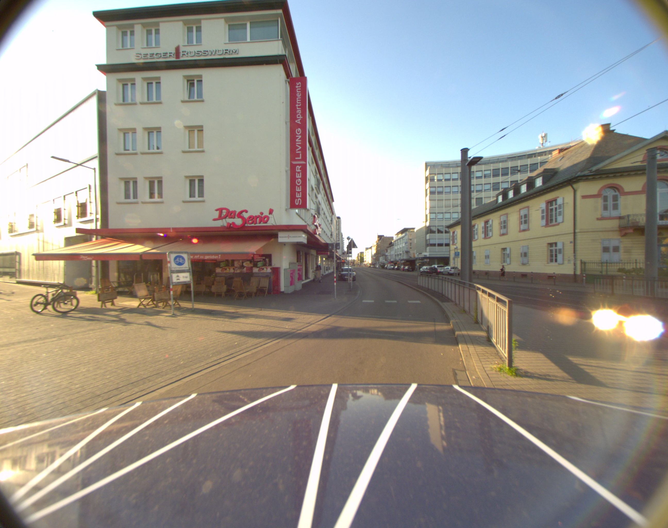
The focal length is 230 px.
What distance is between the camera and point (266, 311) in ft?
29.0

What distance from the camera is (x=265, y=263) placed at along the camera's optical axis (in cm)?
1244

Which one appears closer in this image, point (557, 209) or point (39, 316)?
point (39, 316)

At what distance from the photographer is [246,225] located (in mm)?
11220

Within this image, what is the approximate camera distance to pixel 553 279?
73.7 feet

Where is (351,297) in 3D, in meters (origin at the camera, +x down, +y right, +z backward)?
(1.61, 0.82, -12.10)

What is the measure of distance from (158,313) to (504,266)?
28.9 m

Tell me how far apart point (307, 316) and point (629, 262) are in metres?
26.7

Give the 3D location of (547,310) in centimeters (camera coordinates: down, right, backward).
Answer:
(154, 755, -834)

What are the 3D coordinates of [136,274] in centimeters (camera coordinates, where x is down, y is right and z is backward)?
(47, -1163, -1374)

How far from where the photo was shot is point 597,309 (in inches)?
328

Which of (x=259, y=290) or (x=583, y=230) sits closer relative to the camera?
(x=259, y=290)

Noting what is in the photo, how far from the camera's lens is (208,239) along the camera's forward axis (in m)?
12.8

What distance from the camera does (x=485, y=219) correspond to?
33606mm

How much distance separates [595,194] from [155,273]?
3300 cm

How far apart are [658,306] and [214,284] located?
782 inches

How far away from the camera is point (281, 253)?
42.4ft

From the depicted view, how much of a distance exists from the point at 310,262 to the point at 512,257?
24.3 meters

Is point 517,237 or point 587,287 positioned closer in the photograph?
point 587,287

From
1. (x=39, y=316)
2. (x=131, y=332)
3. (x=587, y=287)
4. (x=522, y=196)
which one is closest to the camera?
(x=131, y=332)

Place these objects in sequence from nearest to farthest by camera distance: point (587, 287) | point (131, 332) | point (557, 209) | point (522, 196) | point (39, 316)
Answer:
1. point (131, 332)
2. point (39, 316)
3. point (587, 287)
4. point (557, 209)
5. point (522, 196)

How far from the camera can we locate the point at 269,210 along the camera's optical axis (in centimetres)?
1290

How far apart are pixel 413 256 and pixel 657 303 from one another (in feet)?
230
